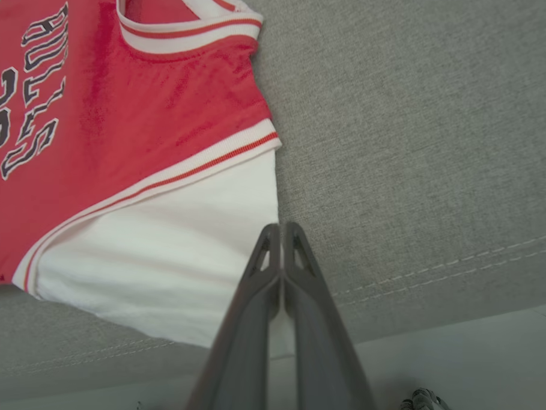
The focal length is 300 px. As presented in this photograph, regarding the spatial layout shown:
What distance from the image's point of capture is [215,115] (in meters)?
0.17

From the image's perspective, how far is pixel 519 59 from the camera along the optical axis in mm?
128

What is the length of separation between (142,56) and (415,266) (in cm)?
19.5

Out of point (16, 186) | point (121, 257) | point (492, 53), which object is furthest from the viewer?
point (16, 186)

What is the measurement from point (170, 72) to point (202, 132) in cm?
4.7

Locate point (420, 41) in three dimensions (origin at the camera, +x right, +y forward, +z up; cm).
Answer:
(7.1, 14.3, 7.9)

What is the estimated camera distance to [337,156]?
148mm

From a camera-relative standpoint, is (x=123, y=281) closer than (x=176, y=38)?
Yes

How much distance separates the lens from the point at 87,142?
0.616 feet

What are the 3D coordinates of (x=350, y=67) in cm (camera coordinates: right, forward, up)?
(3.9, 15.2, 7.0)

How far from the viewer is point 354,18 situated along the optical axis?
0.15 m

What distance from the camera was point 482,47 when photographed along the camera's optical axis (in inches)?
5.24

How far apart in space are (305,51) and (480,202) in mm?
114

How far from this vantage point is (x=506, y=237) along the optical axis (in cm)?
12.4

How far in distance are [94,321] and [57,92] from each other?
0.16 m

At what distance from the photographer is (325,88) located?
15.4 cm

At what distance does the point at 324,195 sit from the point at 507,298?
90 mm

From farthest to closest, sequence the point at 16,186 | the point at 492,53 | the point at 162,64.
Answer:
the point at 16,186 → the point at 162,64 → the point at 492,53

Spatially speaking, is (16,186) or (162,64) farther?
(16,186)

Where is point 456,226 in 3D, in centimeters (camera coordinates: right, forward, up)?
(8.0, 13.0, -1.0)

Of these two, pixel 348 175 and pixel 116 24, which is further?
pixel 116 24

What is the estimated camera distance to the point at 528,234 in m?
0.12

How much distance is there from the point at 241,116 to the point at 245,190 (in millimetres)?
40
